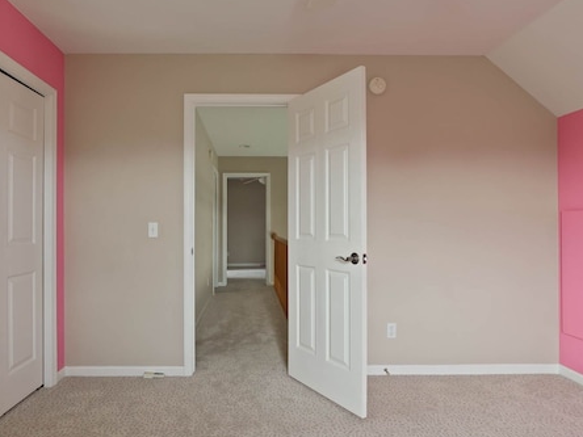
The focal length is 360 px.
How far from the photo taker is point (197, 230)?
162 inches

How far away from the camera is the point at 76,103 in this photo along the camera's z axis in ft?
8.14

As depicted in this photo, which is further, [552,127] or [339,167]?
[552,127]

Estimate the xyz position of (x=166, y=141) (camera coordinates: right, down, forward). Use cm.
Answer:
(-95, -58, 257)

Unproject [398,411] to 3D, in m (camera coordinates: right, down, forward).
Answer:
(0.62, 1.15, 2.21)

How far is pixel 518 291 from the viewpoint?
9.46ft

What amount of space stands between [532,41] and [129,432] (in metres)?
3.41

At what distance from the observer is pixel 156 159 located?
256cm

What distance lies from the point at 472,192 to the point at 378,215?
722 mm

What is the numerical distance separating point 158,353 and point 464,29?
9.99 ft

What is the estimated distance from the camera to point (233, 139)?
5.37m

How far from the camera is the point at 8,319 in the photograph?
1.91m

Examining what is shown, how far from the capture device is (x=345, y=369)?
86.8 inches

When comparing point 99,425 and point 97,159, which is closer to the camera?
point 99,425

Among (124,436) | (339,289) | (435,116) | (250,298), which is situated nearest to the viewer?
(124,436)

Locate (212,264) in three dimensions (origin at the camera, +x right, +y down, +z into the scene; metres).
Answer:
(-1.30, 0.74, 5.62)

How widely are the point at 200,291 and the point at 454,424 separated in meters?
2.90

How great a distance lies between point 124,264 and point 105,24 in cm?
162

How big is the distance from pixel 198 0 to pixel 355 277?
1823mm

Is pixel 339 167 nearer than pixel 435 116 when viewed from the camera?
Yes

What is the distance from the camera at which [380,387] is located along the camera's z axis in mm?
2520

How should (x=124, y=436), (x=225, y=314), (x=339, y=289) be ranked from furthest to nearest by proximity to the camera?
1. (x=225, y=314)
2. (x=339, y=289)
3. (x=124, y=436)

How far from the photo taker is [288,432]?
1.91m
